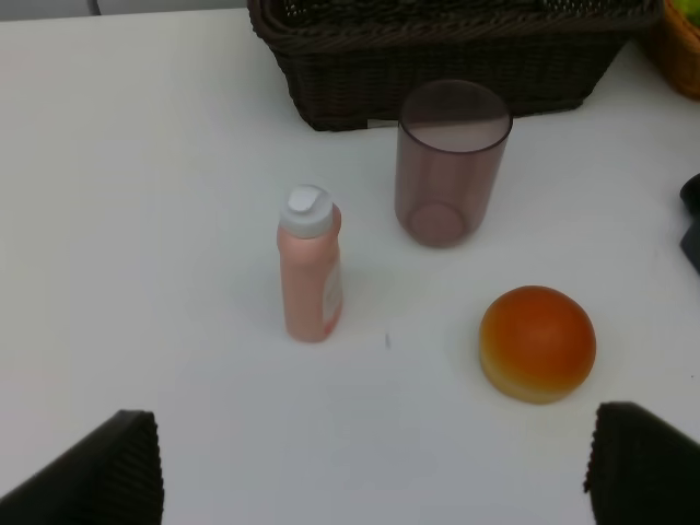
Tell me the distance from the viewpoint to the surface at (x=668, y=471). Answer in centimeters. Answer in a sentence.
The scene depth at the surface at (x=668, y=471) is 9.5 centimeters.
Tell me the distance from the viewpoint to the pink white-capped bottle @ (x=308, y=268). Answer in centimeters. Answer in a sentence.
The scene depth at the pink white-capped bottle @ (x=308, y=268) is 35.2 centimeters.
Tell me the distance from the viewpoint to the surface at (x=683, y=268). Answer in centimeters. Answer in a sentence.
The scene depth at the surface at (x=683, y=268) is 46.1 centimeters.
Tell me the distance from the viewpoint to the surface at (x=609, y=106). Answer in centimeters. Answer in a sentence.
The scene depth at the surface at (x=609, y=106) is 56.0 centimeters.
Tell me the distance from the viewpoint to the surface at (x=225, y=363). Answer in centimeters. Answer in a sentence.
The scene depth at the surface at (x=225, y=363) is 40.8 centimeters.
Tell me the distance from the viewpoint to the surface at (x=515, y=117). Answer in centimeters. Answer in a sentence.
The scene depth at the surface at (x=515, y=117) is 54.8 centimeters.
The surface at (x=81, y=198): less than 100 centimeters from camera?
Yep.
